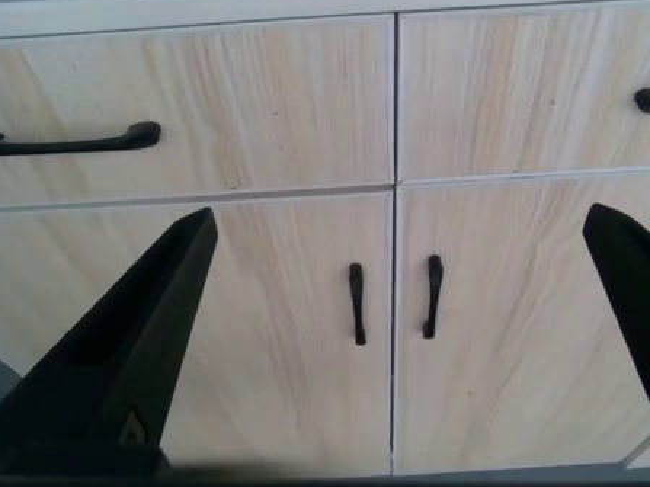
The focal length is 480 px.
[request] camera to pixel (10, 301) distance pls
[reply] 53.9 cm
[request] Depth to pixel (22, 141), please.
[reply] 38.4 cm
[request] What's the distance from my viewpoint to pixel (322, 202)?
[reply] 41.2 cm
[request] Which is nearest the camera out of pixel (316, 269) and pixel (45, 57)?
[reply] pixel (45, 57)
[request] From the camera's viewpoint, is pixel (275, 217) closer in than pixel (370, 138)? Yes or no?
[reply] no
